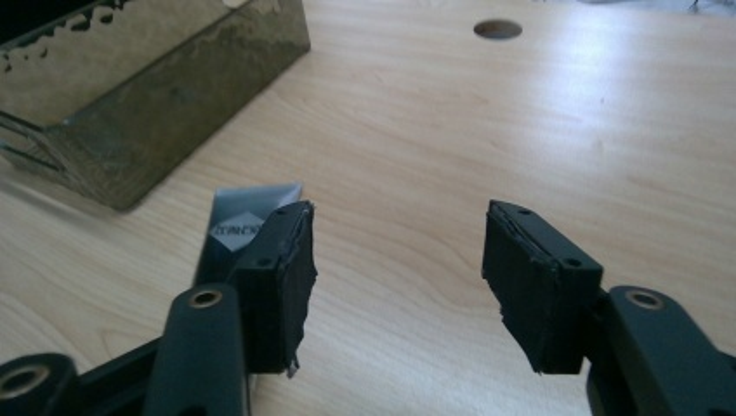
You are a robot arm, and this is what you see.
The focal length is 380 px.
Of the point at column 261, row 96 and the point at column 686, row 290, which is a longer way from the camera? Use a full sentence. -> Given the point at column 261, row 96 and the point at column 686, row 290, the farther one from the lens is the point at column 261, row 96.
Distance from camera: which is greater, the point at column 575, row 321 or the point at column 138, row 125? Use a full sentence. -> Of the point at column 575, row 321 and the point at column 138, row 125, the camera is farther from the point at column 138, row 125.
How far is the point at column 686, row 264 from me, looking through this camera, in centimetres? No need to be exact. Use a full sentence. -> The point at column 686, row 264 appears at a camera distance of 21 cm.
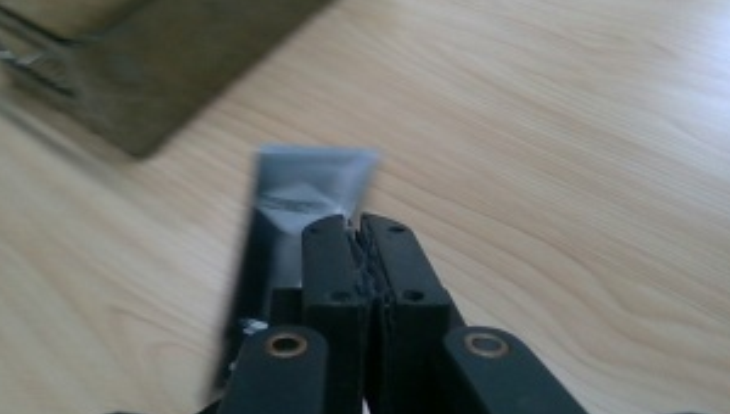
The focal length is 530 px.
Of the point at column 410, row 281 and the point at column 212, row 264, which is a longer way from the camera? Use a full sentence. -> Given the point at column 410, row 281 and the point at column 212, row 264, the farther one from the lens is the point at column 212, row 264.
Distance from camera: which is greater, the point at column 575, row 137 or the point at column 465, row 347? Use a full sentence. -> Of the point at column 575, row 137 and the point at column 465, row 347, the camera is farther from the point at column 575, row 137.
How far is the point at column 351, row 361 from me, looking through this camera, in centimetres? No need to be exact. Use a full sentence. -> The point at column 351, row 361 appears at a camera distance of 7 cm.
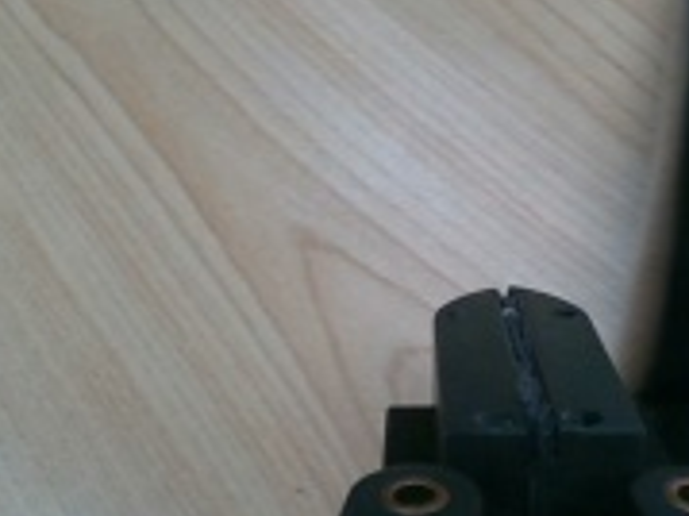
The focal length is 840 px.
Of the point at column 375, row 144 and the point at column 417, row 425, which is a longer way from the camera? Use a full sentence. -> Given the point at column 375, row 144 and the point at column 417, row 425, the farther one from the lens is the point at column 375, row 144.
Distance from camera: which is greater, the point at column 152, row 117 or the point at column 494, row 363? Use a full sentence. -> Of the point at column 152, row 117 and the point at column 494, row 363, the camera is farther from the point at column 152, row 117.
How far is the point at column 148, row 163 from me, looking through this camera, in centimetres? No need to be exact. Use a full sentence. -> The point at column 148, row 163 appears at a camera distance of 17 cm.
